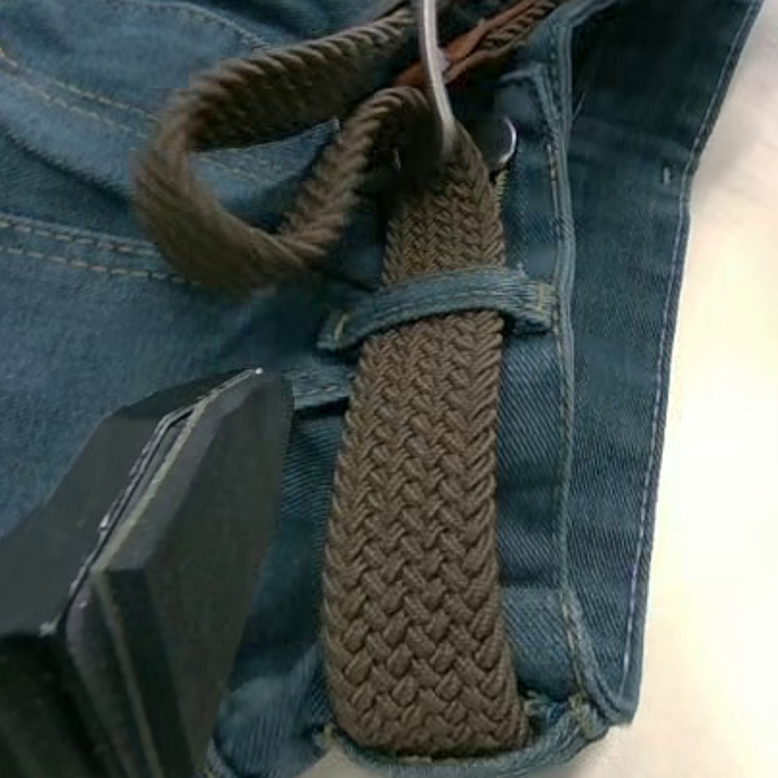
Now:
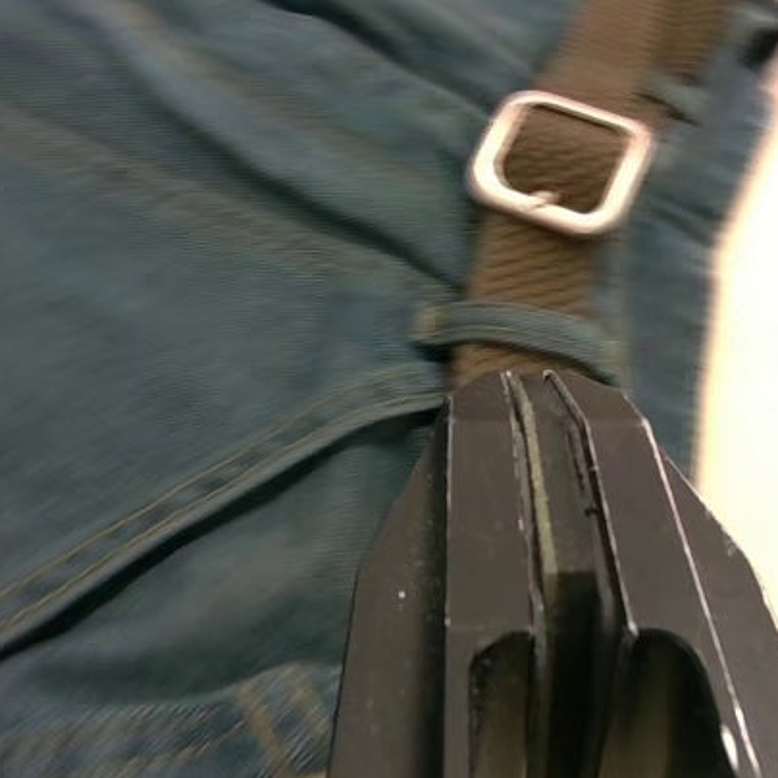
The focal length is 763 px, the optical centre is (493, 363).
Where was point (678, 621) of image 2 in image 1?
on the gripper
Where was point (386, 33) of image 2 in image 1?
[276, 1]
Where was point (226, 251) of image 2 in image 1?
[127, 298]
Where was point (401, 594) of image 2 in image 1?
on the gripper
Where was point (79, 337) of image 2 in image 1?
out of view
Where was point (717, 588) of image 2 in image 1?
on the gripper
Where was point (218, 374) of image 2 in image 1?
hidden
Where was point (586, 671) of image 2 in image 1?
on the gripper
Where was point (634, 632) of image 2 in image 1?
on the gripper
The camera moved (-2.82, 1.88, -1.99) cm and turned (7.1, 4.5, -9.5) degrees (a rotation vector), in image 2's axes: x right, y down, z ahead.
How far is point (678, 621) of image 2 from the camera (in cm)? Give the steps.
Match in image 1: it moves with the camera, so can't triangulate
Depth: about 5.7 cm
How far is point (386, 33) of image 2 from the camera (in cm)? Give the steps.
Match in image 1: (276, 1)
Lens distortion: small
Corrected for the turn = (276, 1) rotated by (-7.1, -4.5, 9.5) degrees = (277, 70)
Shift in x = 277 - 386 = -109 px
Pixels from centre = 277 - 493 = -216 px
Depth = (focal length * move right - pixels from centre * move ahead) / shift = (763 * (-2.82) - (-216) * (-1.99)) / (-109) = (-2151.66 - 429.84) / (-109) = -2581.5 / (-109) = 23.7 cm
